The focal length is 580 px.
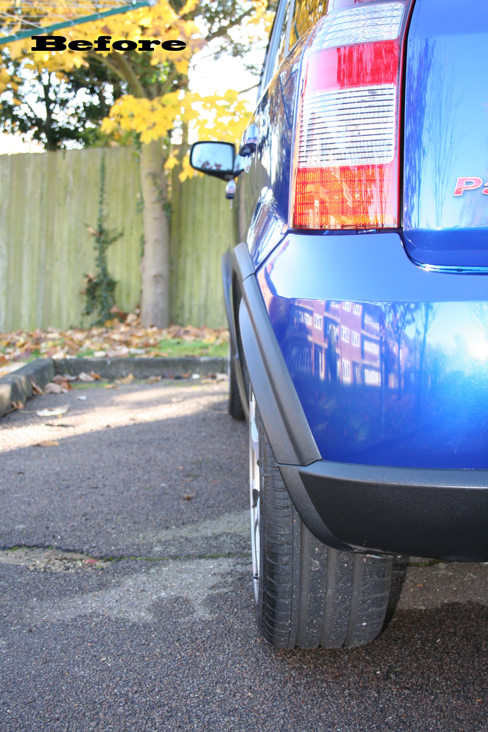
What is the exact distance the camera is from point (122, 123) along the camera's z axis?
6.17 meters

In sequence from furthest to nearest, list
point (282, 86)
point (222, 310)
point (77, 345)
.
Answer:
point (222, 310), point (77, 345), point (282, 86)

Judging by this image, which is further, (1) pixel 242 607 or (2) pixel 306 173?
(1) pixel 242 607

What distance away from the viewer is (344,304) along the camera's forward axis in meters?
1.09

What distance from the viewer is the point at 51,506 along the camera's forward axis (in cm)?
248

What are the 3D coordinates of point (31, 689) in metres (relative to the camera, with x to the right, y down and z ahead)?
(-0.52, 0.79, 1.40)

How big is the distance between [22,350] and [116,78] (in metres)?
5.90

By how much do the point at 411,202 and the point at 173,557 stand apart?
1.51m

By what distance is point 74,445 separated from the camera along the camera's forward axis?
11.0 ft

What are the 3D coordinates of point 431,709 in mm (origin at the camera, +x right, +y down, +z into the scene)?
(436, 797, 1339)

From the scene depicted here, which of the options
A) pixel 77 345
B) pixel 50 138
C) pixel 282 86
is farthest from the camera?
pixel 50 138

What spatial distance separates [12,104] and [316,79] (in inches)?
436

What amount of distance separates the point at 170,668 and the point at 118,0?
14.9ft

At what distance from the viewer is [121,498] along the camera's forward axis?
2592 millimetres

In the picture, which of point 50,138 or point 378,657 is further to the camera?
point 50,138

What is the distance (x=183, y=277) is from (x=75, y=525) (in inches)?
227

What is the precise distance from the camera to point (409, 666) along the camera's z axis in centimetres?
149

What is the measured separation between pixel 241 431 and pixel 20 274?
563 cm

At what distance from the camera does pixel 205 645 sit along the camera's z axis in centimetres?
157

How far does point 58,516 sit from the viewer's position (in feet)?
7.86

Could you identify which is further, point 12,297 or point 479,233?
point 12,297

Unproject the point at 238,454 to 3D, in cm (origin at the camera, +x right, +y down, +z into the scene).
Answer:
(-3, 49, 322)

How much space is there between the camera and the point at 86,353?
19.7ft
